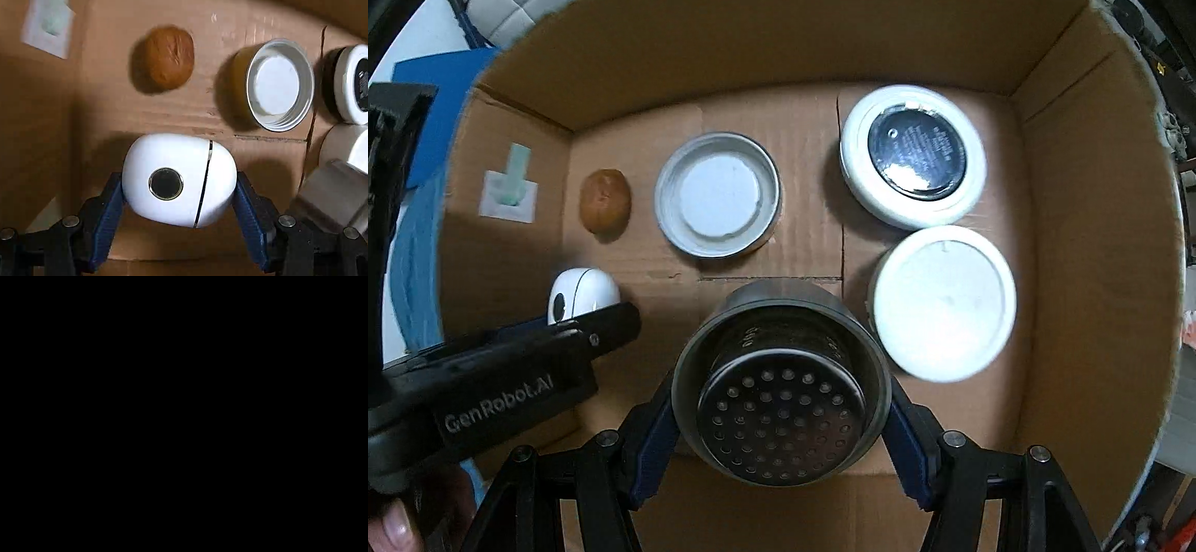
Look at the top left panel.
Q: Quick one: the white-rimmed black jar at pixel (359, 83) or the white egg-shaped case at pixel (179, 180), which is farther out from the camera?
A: the white-rimmed black jar
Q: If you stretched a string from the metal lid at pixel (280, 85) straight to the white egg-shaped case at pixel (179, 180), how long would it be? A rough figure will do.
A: around 0.10 m
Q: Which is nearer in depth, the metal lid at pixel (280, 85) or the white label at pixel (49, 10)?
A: the white label
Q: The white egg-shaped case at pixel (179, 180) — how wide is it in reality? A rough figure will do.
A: around 0.05 m
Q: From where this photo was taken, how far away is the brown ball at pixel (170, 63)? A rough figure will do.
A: around 0.12 m
